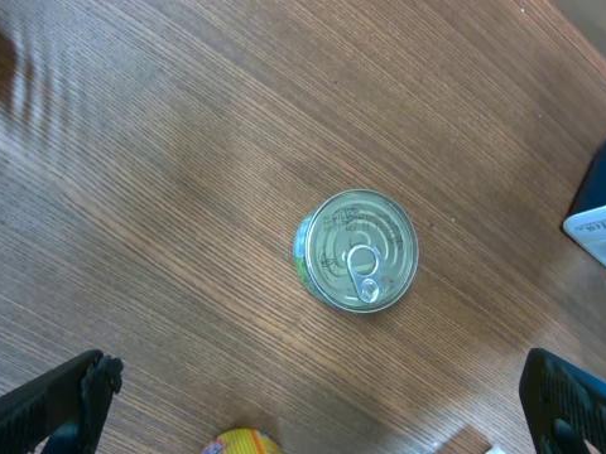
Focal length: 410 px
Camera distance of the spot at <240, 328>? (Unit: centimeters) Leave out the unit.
25.7
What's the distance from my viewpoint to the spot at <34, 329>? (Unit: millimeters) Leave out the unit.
227
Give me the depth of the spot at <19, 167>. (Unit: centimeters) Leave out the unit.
23.4
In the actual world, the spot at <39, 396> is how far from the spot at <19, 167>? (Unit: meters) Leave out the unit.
0.206
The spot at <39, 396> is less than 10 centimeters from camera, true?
Yes
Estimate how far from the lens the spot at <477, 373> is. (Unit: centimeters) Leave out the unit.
30.0
